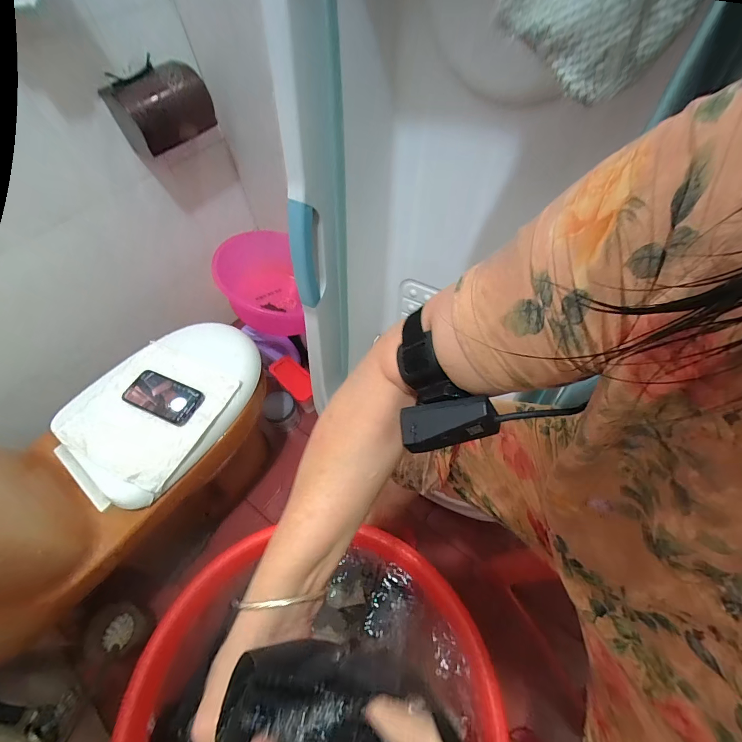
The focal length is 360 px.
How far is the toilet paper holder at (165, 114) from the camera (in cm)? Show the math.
Opposite edges: (118, 126), (203, 80)
Real size across the line of sight ≈ 23.8 cm
Size in the image = √((203 − 118)² + (126 − 80)²) = 97 px
Depth = focal length × real size ÷ size in the image = 360 × 23.8 ÷ 97 = 88.3 cm
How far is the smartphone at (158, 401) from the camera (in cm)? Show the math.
Opposite edges: (130, 384), (194, 412)
Real size across the line of sight ≈ 14.2 cm
Size in the image = √((194 − 130)² + (412 − 384)²) = 70 px
Depth = focal length × real size ÷ size in the image = 360 × 14.2 ÷ 70 = 73.0 cm
